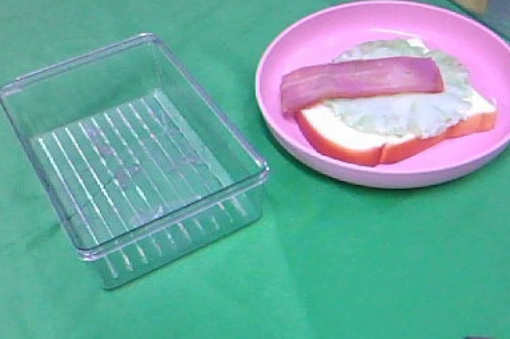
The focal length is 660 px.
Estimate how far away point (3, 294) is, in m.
0.433
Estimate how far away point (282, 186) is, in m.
0.485
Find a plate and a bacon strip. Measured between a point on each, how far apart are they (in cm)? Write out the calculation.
Plate: pixel (318, 37), depth ~ 57.1 cm
Bacon strip: pixel (396, 75), depth ~ 51.1 cm
Offset in the image plane ~ 7.1 cm
Depth offset = 57.1 - 51.1 = 6.0 cm
Distance = sqrt(offset in the image plane**2 + depth offset**2) = sqrt(7.1**2 + 6.0**2) = 9.3 cm
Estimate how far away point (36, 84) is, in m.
0.505
